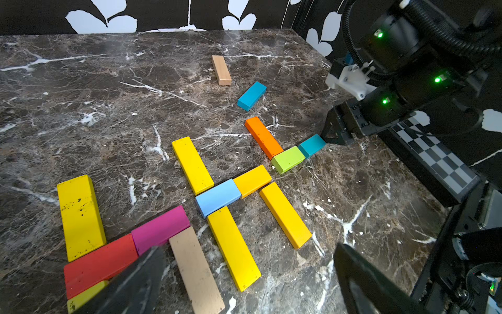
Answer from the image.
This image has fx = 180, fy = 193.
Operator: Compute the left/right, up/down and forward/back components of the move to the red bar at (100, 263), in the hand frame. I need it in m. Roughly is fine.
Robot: Left 0.15 meters, down 0.09 meters, forward 0.05 meters
